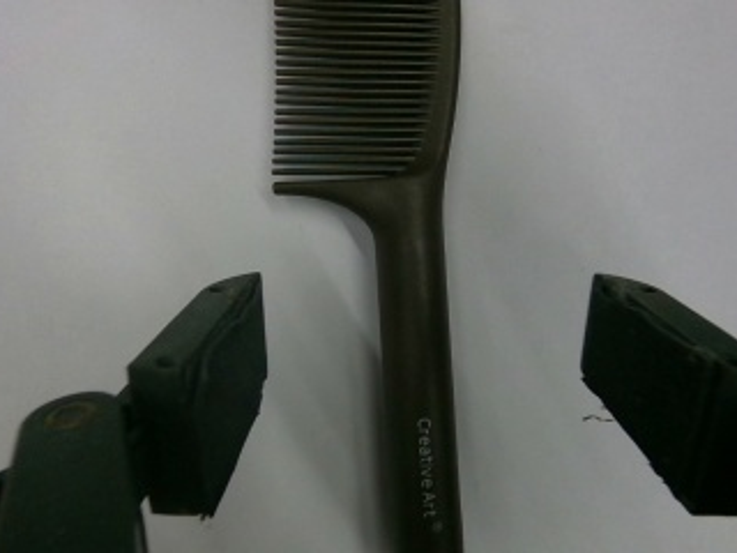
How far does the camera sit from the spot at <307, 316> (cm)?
14.0 cm.

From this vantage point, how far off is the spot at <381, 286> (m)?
It's about 0.135 m away.

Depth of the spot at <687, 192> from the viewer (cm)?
It's 16.4 cm away.

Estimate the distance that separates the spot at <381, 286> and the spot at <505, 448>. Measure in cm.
Roughly 6.6 cm in a straight line.

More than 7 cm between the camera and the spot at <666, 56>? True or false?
True

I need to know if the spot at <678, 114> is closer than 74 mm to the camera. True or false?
False

